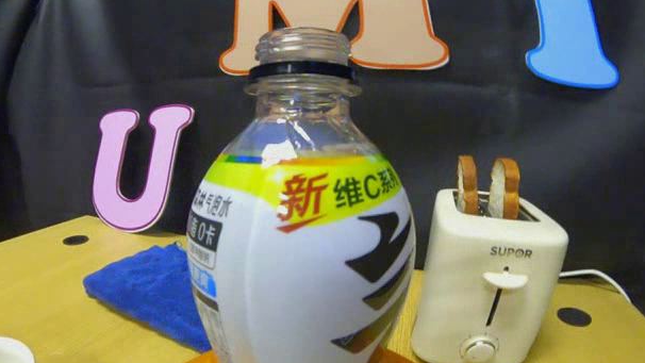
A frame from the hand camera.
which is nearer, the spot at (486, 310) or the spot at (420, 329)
The spot at (486, 310).
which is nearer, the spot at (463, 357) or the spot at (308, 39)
The spot at (308, 39).
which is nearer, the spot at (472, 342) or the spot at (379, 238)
The spot at (379, 238).
